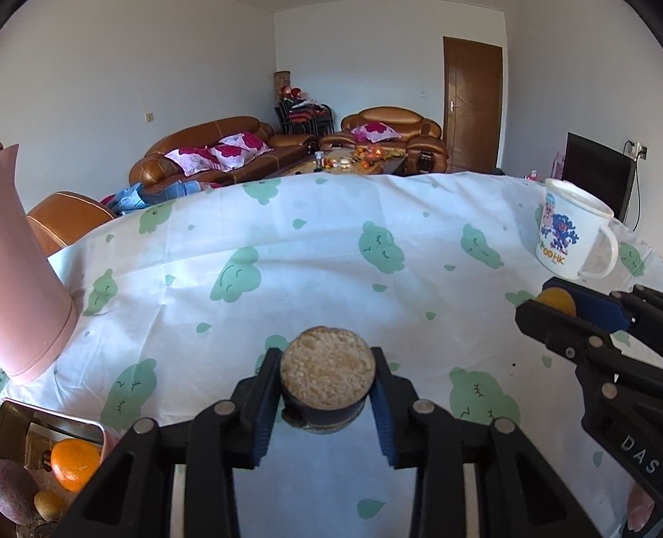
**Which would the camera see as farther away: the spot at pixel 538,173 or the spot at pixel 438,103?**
the spot at pixel 438,103

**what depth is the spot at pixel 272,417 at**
84 mm

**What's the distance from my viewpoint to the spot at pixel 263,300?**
227 mm

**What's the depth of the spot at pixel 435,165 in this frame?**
2805 mm

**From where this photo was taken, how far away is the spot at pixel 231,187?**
294 mm

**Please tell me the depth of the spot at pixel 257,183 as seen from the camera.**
298 mm

